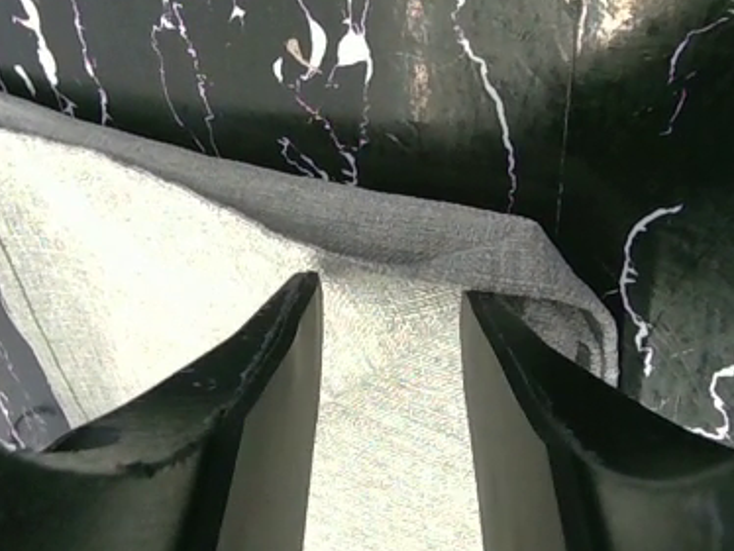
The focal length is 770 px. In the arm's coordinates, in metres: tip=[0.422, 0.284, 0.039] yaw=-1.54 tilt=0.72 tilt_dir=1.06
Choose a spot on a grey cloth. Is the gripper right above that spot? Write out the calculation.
Grey cloth: pixel (134, 250)
Where the gripper would land: (441, 251)
Gap right in the picture: about -0.116 m
Gap up in the picture: about -0.044 m
Picture right, in the arm's axes = (cos(yaw), sin(yaw)) = (cos(-1.54), sin(-1.54)) = (0.031, -1.000)
Picture up, in the arm's axes = (-sin(yaw), cos(yaw)) = (1.000, 0.031)
Move = gap right * picture right + gap up * picture up = -0.116 * (0.031, -1.000) + (-0.044) * (1.000, 0.031) = (-0.048, 0.115) m
New position = tip + move = (0.422, 0.284) + (-0.048, 0.115) = (0.374, 0.399) m
Length of the move = sqrt((-0.048)^2 + 0.115^2) = 0.125 m
Lined up (within 0.02 m)? 0.125 >= 0.02, so no
